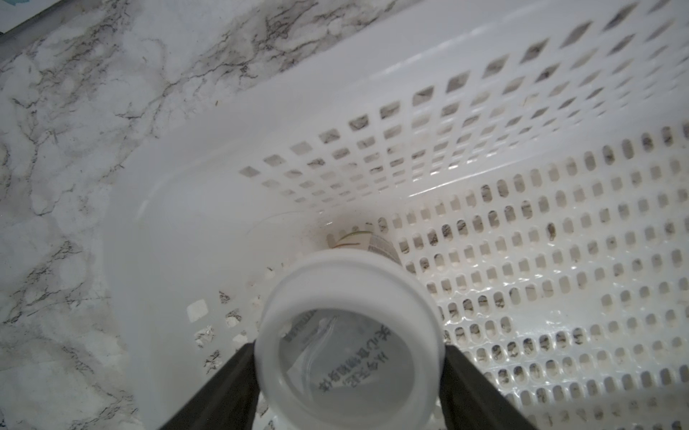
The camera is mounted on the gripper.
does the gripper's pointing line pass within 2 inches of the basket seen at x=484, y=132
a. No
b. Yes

a

